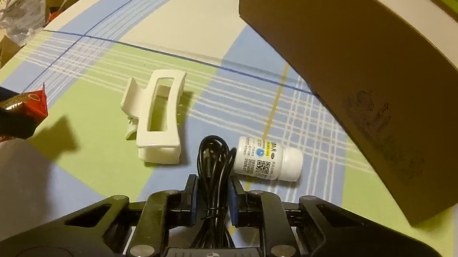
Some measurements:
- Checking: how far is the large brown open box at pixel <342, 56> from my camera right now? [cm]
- around 17.8 centimeters
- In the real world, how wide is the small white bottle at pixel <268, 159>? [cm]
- around 2.8 centimeters
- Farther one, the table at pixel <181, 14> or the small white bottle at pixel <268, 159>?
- the table
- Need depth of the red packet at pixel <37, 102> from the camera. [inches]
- around 6.0 inches
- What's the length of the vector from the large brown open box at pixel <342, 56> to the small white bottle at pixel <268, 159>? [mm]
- around 111 millimeters
